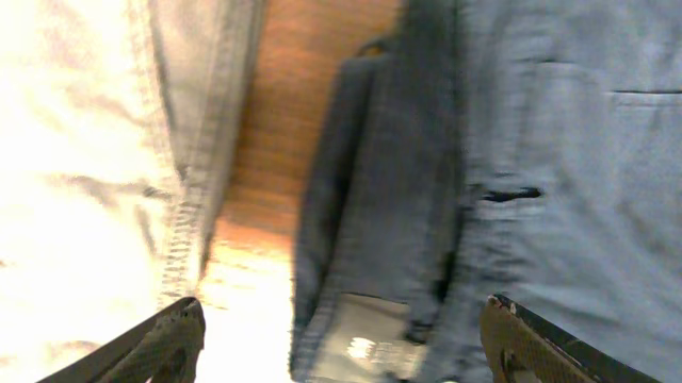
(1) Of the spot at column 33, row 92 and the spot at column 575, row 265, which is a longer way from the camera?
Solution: spot at column 575, row 265
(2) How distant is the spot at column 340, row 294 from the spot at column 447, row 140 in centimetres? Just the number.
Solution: 9.9
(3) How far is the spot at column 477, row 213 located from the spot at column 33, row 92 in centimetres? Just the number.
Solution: 21.0
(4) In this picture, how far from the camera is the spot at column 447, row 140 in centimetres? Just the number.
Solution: 18.6
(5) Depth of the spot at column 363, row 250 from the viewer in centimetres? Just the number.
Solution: 17.7
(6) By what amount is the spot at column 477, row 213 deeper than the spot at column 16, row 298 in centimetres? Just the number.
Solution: 5.2
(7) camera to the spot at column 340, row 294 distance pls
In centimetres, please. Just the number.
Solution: 17.5
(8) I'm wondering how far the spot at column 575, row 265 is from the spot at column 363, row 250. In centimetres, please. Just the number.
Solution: 12.6
